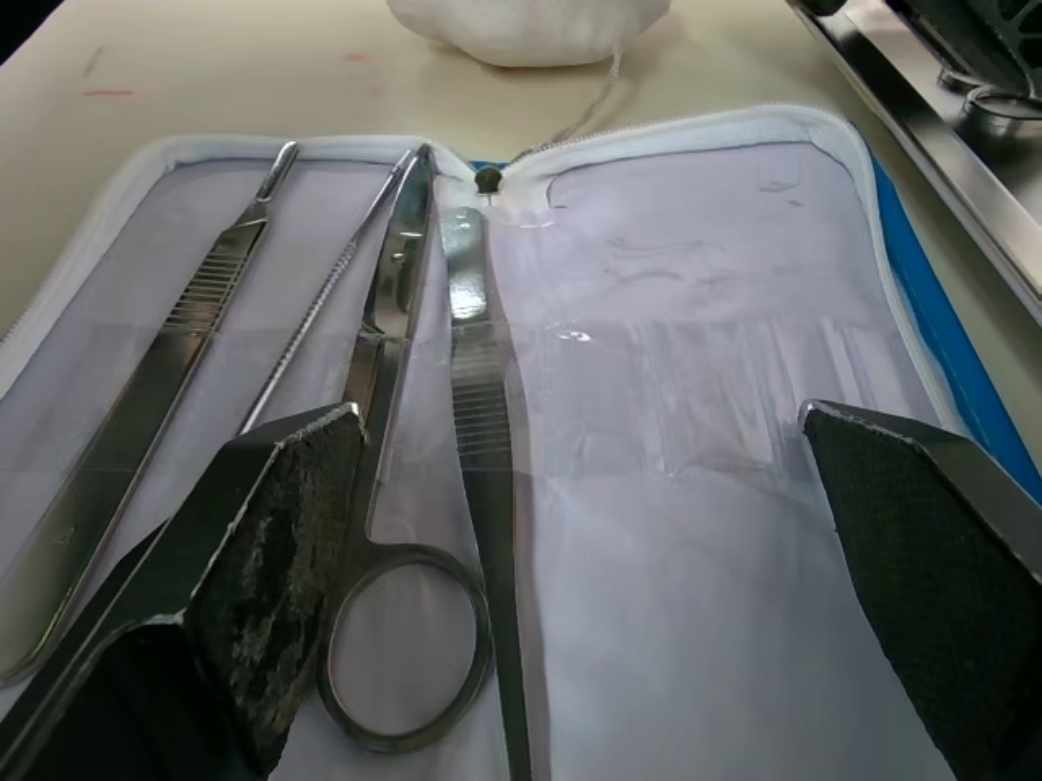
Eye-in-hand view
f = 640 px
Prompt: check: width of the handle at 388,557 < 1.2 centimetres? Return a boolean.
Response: false

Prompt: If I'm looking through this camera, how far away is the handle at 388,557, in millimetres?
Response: 94 millimetres

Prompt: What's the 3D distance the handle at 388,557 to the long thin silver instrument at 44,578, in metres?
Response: 0.050 metres

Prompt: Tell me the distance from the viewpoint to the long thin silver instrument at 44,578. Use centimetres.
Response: 9.2 centimetres

